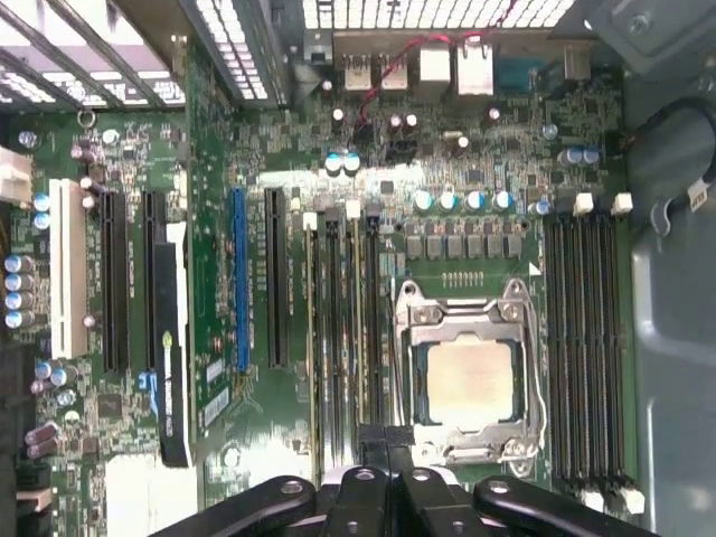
Need depth of the point at (x=344, y=462) from the camera.

about 0.222 m

Let me know the depth of the point at (x=188, y=512).

about 0.215 m

between the point at (x=539, y=331) and the point at (x=271, y=83) which is further from camera

the point at (x=539, y=331)

For this photo, is the point at (x=91, y=149) or the point at (x=206, y=88) closer to the camera?

the point at (x=206, y=88)

